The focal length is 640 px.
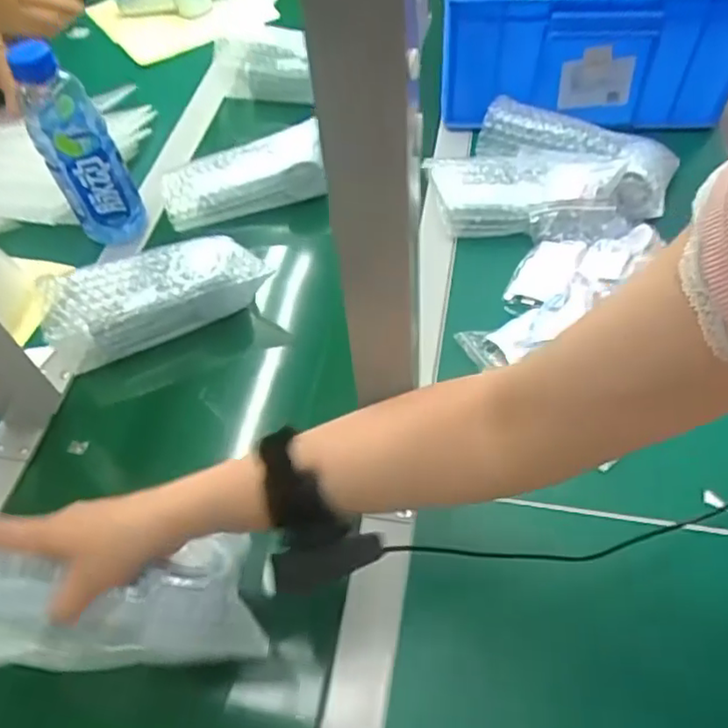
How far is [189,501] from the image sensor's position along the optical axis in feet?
1.221

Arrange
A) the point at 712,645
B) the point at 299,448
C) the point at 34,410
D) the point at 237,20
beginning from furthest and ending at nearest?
the point at 237,20
the point at 34,410
the point at 712,645
the point at 299,448

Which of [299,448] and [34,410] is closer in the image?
[299,448]

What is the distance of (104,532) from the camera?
1.235 feet

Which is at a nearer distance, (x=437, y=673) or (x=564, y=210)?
(x=437, y=673)

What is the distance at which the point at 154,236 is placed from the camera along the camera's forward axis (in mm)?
694

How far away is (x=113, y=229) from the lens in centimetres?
69.5

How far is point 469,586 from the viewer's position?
0.487 m

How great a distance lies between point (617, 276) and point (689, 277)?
390 mm

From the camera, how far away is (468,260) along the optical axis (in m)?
0.695

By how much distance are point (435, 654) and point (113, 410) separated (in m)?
0.392

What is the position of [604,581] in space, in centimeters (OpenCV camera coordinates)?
(17.9, 16.2, 47.3)

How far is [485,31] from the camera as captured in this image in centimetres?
71.6

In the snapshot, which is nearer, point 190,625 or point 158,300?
point 190,625

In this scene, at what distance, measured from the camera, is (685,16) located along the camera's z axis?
67.9cm

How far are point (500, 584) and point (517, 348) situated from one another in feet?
0.675

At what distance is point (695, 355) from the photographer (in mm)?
253

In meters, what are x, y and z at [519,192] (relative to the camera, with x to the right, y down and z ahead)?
(0.166, -0.183, 0.679)

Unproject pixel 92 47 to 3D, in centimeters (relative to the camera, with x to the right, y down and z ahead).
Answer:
(-40.3, -46.9, 94.6)

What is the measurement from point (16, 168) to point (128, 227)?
15.8 centimetres

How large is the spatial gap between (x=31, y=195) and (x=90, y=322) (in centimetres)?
21.5

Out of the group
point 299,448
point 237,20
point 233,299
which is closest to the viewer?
point 299,448

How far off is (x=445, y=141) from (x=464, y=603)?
56.5 centimetres
